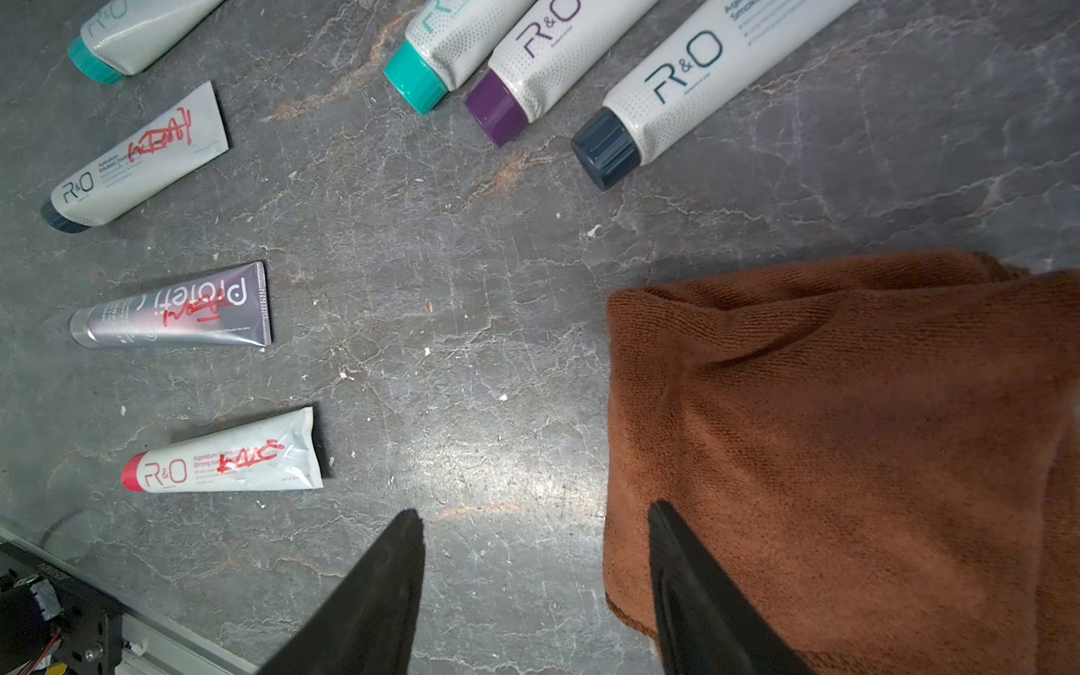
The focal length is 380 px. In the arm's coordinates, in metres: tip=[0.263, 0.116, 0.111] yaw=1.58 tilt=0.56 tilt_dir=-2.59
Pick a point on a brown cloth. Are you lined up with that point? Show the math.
Brown cloth: pixel (848, 438)
Going straight down, the gripper lands at: (596, 438)
Offset right in the image ≈ 0.097 m
Offset up in the image ≈ 0.013 m
Image right, in the arm's axes = (cos(yaw), sin(yaw)) = (cos(1.58), sin(1.58)) = (-0.009, 1.000)
Image up, in the arm's axes = (-sin(yaw), cos(yaw)) = (-1.000, -0.009)
Move = offset right * image right + offset up * image up = 0.097 * (-0.009, 1.000) + 0.013 * (-1.000, -0.009) = (-0.014, 0.097) m
Goal = tip + move = (0.263, 0.116) + (-0.014, 0.097) = (0.249, 0.213) m
Distance to move = sqrt((-0.014)^2 + 0.097^2) = 0.098 m
Lined up (within 0.02 m)? 0.098 >= 0.02, so no
